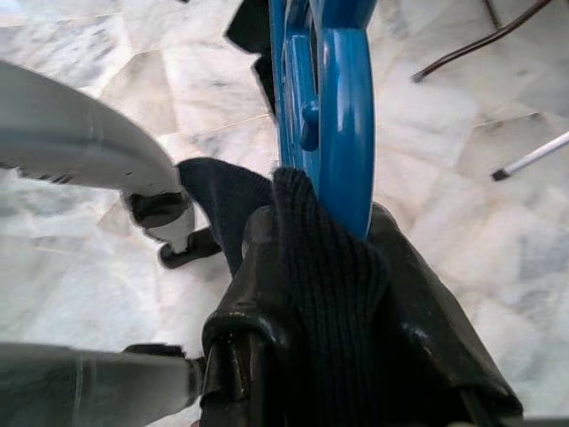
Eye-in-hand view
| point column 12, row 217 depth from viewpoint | 916 millimeters. |
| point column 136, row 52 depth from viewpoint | 1121 millimeters. |
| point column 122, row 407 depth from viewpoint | 329 millimeters. |
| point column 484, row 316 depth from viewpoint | 798 millimeters. |
